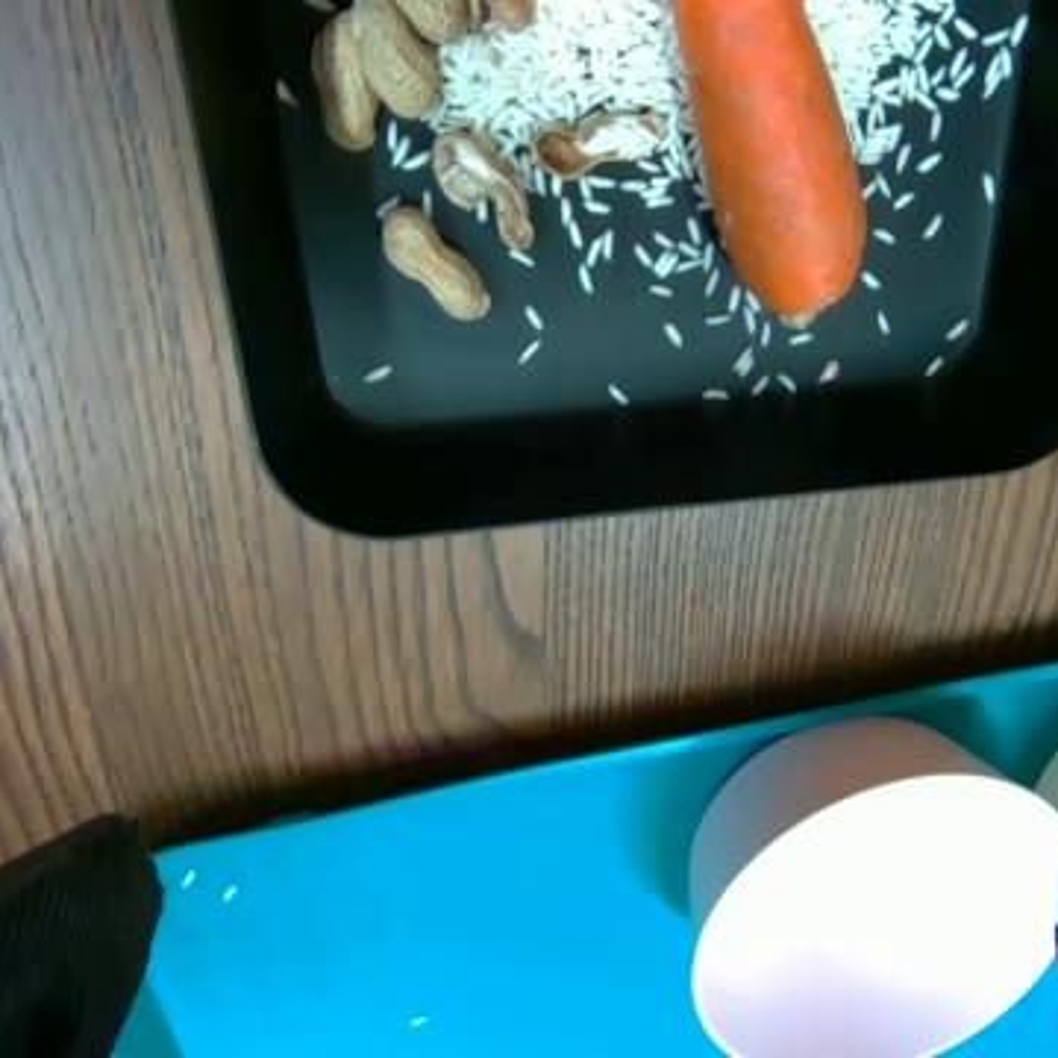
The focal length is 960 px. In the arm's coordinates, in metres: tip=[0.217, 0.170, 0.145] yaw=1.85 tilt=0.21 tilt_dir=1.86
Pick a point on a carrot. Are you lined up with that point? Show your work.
Carrot: at (774, 136)
Going straight down, the gripper lands at: (475, 401)
Offset right in the picture ≈ 0.059 m
Offset up in the picture ≈ 0.060 m
Picture right, in the arm's axes = (cos(yaw), sin(yaw)) = (cos(1.85), sin(1.85)) = (-0.276, 0.961)
Picture up, in the arm's axes = (-sin(yaw), cos(yaw)) = (-0.961, -0.276)
Move = offset right × picture right + offset up × picture up = 0.059 × (-0.276, 0.961) + 0.060 × (-0.961, -0.276) = (-0.074, 0.040) m
Goal = tip + move = (0.217, 0.170) + (-0.074, 0.040) = (0.143, 0.210) m
Length of the move = √((-0.074)² + 0.040²) = 0.084 m
Lined up (within 0.02 m)? 0.084 ≥ 0.02, so no
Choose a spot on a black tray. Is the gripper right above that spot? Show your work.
Black tray: at (486, 442)
Going straight down, the gripper lands at: (475, 401)
Offset right in the picture ≈ 0.002 m
Offset up in the picture ≈ -0.010 m
Picture right, in the arm's axes = (cos(yaw), sin(yaw)) = (cos(1.85), sin(1.85)) = (-0.276, 0.961)
Picture up, in the arm's axes = (-sin(yaw), cos(yaw)) = (-0.961, -0.276)
Move = offset right × picture right + offset up × picture up = 0.002 × (-0.276, 0.961) + (-0.010) × (-0.961, -0.276) = (0.009, 0.005) m
Goal = tip + move = (0.217, 0.170) + (0.009, 0.005) = (0.226, 0.175) m
Length of the move = √(0.009² + 0.005²) = 0.010 m
Lined up (within 0.02 m)? 0.010 < 0.02, so yes
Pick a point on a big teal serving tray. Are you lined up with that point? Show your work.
Big teal serving tray: at (448, 921)
Going straight down, the gripper lands at: (475, 401)
Offset right in the picture ≈ -0.017 m
Offset up in the picture ≈ -0.171 m
Picture right, in the arm's axes = (cos(yaw), sin(yaw)) = (cos(1.85), sin(1.85)) = (-0.276, 0.961)
Picture up, in the arm's axes = (-sin(yaw), cos(yaw)) = (-0.961, -0.276)
Move = offset right × picture right + offset up × picture up = -0.017 × (-0.276, 0.961) + (-0.171) × (-0.961, -0.276) = (0.169, 0.031) m
Goal = tip + move = (0.217, 0.170) + (0.169, 0.031) = (0.386, 0.201) m
Length of the move = √(0.169² + 0.031²) = 0.172 m
Lined up (within 0.02 m)? 0.172 ≥ 0.02, so no
